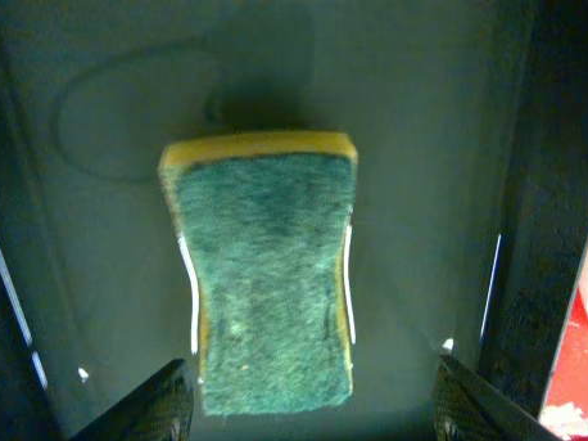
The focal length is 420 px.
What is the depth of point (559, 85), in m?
0.12
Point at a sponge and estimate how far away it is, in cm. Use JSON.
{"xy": [258, 187], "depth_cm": 11.5}
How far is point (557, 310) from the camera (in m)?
0.14
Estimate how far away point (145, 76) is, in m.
0.12
